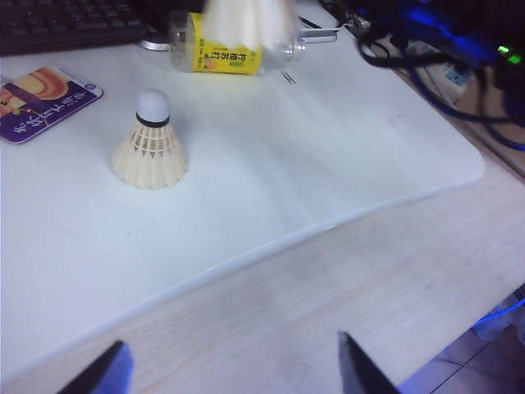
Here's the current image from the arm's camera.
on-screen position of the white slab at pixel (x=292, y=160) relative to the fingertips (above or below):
Above.
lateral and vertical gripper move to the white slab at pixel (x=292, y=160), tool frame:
Right by 1.2 inches / down by 3.3 inches.
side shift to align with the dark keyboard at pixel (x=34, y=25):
Left by 9.7 inches.
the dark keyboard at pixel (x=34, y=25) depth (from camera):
15.7 inches.
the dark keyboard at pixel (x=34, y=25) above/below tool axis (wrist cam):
Up by 1.9 inches.
